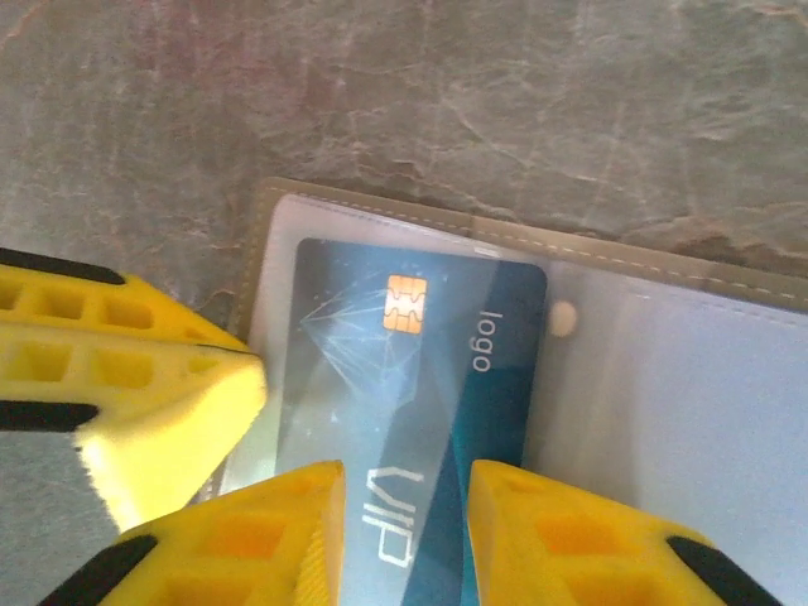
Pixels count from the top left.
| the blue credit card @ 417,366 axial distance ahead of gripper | 0.02 m |
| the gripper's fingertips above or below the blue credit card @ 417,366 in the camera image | below |
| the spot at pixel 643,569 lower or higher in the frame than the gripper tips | lower |
